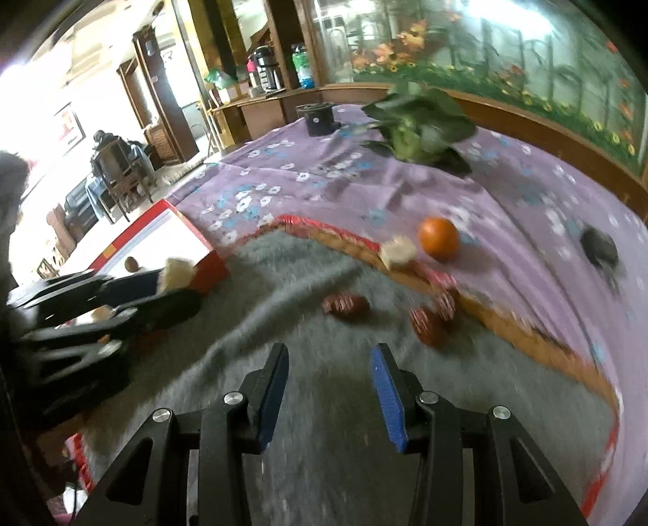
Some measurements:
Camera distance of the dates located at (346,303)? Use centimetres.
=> 16.5 centimetres or so.
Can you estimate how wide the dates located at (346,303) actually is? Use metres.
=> Something like 0.018 metres.
